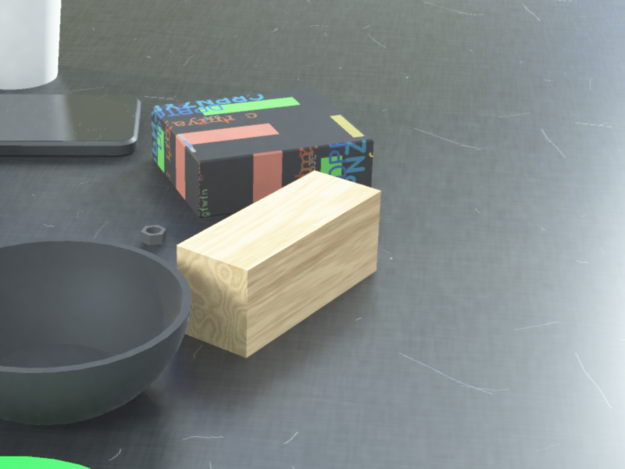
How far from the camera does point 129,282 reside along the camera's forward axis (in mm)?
527

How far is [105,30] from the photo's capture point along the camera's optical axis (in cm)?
87.5

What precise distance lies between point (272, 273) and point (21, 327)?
0.094 meters

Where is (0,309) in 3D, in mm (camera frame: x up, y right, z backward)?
(-27, -115, -524)

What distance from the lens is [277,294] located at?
1.755ft

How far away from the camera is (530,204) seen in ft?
2.171

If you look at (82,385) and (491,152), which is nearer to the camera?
(82,385)

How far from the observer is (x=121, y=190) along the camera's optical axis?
0.661 metres

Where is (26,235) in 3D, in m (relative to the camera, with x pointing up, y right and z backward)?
(-0.001, -0.124, -0.615)

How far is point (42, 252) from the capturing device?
1.738ft

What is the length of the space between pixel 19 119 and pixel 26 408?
287 millimetres

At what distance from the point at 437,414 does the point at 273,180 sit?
179 mm

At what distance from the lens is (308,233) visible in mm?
542

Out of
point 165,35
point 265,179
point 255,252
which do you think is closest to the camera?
point 255,252

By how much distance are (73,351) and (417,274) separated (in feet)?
0.500

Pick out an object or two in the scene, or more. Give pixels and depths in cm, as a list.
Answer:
- nut [153,235]: 60.8 cm
- box [255,147]: 64.1 cm

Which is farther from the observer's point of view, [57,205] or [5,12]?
[5,12]

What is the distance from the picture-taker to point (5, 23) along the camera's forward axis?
0.757m
